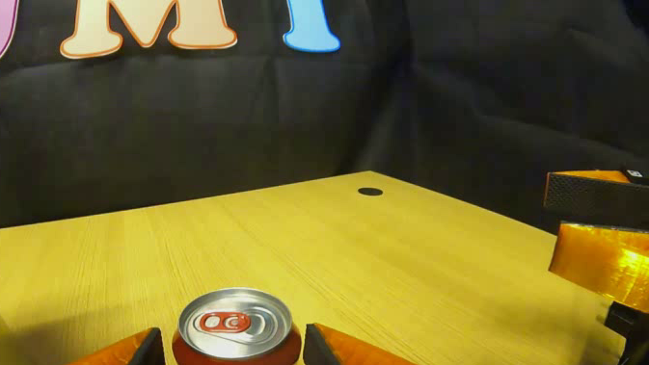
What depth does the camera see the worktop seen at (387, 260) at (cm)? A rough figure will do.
39
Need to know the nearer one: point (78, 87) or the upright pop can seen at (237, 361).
upright pop can seen at (237, 361)
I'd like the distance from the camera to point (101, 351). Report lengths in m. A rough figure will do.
0.08
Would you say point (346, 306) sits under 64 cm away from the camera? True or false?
True.
